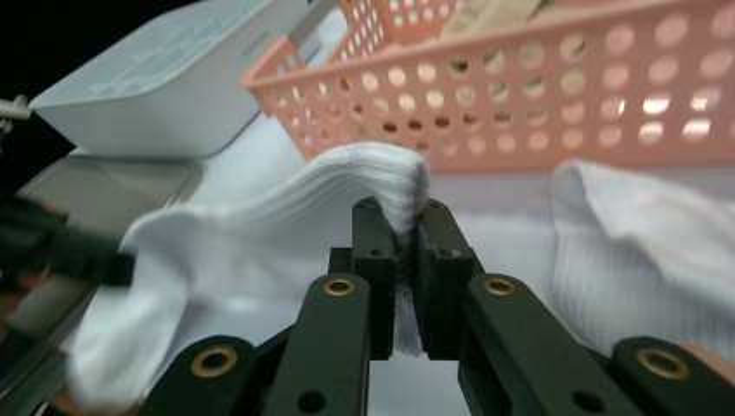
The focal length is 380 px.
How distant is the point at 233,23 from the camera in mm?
499

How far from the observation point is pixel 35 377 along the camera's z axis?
23.0cm

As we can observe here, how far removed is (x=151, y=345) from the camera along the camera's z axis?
192 mm

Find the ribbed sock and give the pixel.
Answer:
[286, 217]

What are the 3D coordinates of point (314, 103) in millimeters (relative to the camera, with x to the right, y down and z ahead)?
(-29, -59, 211)

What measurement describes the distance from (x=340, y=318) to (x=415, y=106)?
150mm

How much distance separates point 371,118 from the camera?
20.7cm

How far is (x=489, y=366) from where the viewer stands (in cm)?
6.9

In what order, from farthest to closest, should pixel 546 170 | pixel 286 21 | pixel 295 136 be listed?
pixel 286 21 → pixel 295 136 → pixel 546 170

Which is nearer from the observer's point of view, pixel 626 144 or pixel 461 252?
pixel 461 252

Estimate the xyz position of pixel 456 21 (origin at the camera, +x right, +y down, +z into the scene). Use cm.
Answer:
(6.7, -13.7, 27.6)

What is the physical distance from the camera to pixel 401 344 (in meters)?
0.113

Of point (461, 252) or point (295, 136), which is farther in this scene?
point (295, 136)

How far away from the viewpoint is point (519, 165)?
19.9 cm

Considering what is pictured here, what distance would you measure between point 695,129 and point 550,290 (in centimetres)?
9.1

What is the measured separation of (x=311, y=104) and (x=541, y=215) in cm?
13.5

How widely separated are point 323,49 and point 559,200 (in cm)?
35.8

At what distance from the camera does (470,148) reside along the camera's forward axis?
20.1 centimetres
